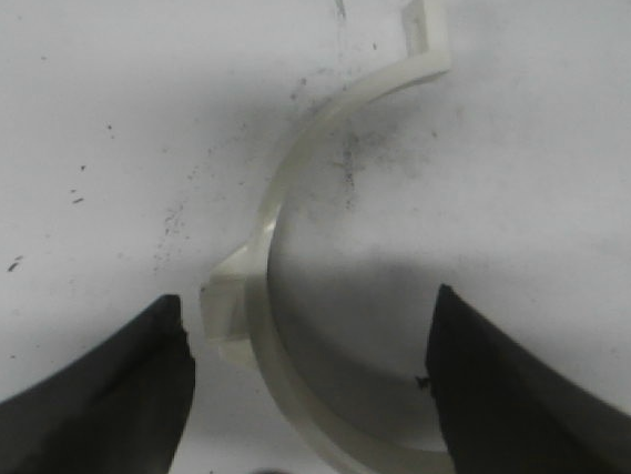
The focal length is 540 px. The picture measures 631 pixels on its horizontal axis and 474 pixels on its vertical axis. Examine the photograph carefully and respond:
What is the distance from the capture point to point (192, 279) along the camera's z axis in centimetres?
15.6

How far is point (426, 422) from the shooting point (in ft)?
0.541

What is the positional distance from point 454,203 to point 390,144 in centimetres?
2.5

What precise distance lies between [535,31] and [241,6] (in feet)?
0.277

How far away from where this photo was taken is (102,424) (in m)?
0.080

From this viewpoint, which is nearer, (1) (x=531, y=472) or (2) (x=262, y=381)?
(1) (x=531, y=472)

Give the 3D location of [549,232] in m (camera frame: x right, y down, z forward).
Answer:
(0.069, -0.001, 0.162)

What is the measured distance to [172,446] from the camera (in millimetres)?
112

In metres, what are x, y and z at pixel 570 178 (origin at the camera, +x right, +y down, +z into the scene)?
(0.075, -0.017, 0.160)

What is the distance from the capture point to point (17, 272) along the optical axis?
6.01 inches

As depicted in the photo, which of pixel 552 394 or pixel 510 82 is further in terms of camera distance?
pixel 510 82

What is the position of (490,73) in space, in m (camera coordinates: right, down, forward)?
(0.051, -0.047, 0.156)

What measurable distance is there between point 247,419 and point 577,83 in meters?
0.137

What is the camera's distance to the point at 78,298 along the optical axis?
154 millimetres

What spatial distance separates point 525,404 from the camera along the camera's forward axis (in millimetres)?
82

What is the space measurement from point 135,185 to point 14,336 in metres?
0.054

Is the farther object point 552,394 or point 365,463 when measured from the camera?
point 365,463

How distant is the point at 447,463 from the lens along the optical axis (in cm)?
16.2

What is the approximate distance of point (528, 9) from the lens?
0.155m

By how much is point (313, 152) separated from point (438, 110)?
3.8 centimetres

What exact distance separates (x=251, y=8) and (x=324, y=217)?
62 millimetres
